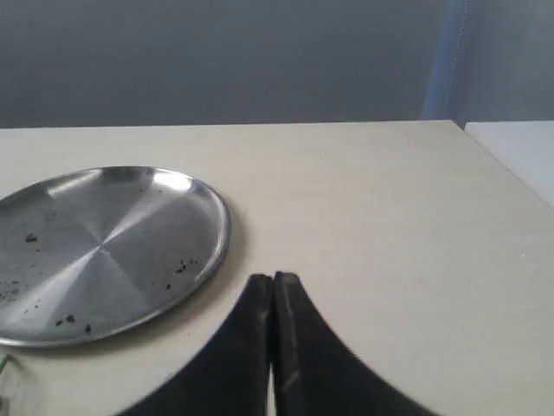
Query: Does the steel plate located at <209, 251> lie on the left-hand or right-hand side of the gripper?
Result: left
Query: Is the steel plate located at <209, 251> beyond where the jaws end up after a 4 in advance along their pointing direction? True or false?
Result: true
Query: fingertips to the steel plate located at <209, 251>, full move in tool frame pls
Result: left: 2.3 in, down: 4.7 in and forward: 9.9 in
